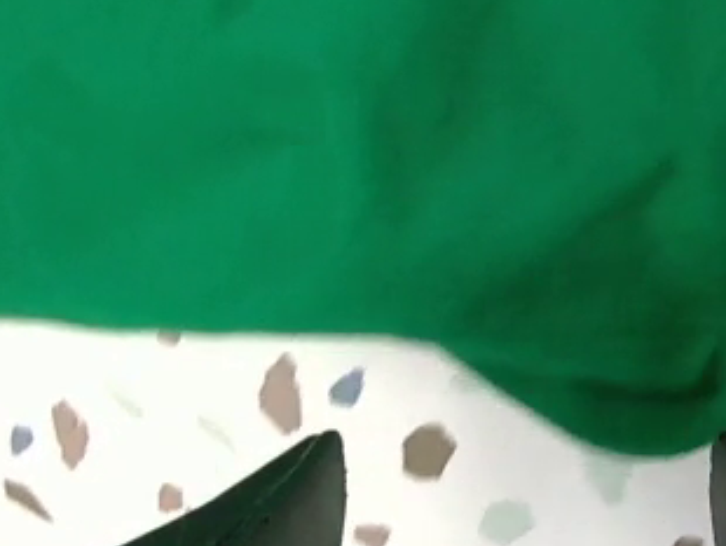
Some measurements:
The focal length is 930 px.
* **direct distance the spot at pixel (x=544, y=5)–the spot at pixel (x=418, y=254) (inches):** 2.1
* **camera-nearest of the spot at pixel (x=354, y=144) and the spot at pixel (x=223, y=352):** spot at pixel (x=354, y=144)
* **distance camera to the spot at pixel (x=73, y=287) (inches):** 9.7
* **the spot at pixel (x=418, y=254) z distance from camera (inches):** 7.5
